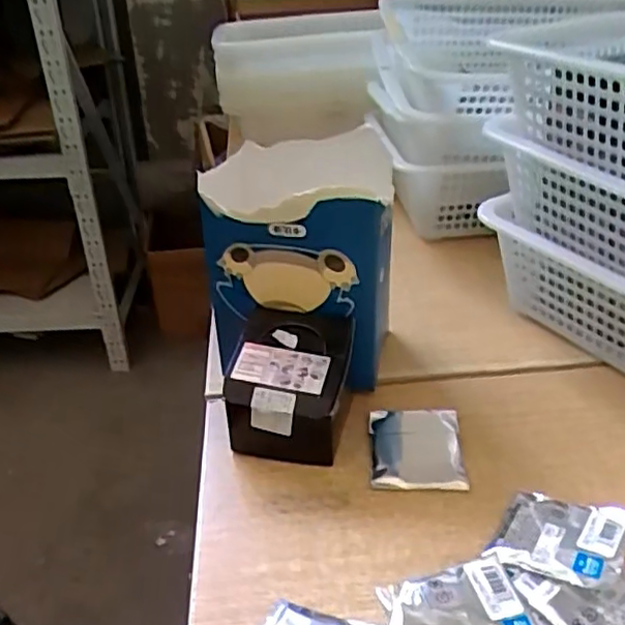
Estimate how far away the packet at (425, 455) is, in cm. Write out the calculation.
Opposite edges: (370, 450), (460, 450)
Real span ≈ 6.7 cm
Apparent span = 460 - 370 = 90 px
Focal length ≈ 660 px
Depth = focal length * real span / apparent span = 660 * 6.7 / 90 = 49.1 cm
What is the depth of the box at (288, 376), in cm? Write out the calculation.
Opposite edges: (289, 312), (289, 462)
Real span ≈ 11.5 cm
Apparent span = 462 - 312 = 150 px
Depth = focal length * real span / apparent span = 660 * 11.5 / 150 = 50.6 cm
